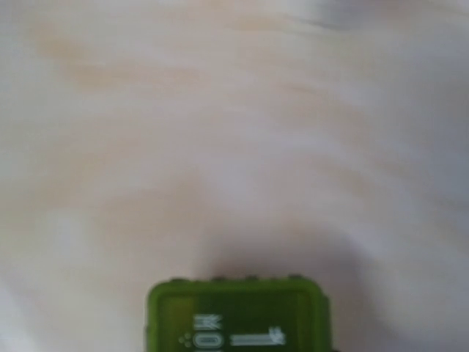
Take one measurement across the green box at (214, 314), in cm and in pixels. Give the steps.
Physical size ≈ 4.2 cm
Endpoints: (147, 314), (329, 314)
Apparent size = 329 - 147 = 182 px
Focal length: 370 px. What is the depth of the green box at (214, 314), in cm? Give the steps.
Depth = focal length × physical size / apparent size = 370 × 4.2 / 182 = 8.5 cm
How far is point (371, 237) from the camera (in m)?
0.106
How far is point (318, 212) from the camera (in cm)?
10.9
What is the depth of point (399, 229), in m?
0.106
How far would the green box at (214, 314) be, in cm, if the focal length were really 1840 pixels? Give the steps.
Depth = focal length × physical size / apparent size = 1840 × 4.2 / 182 = 42.5 cm
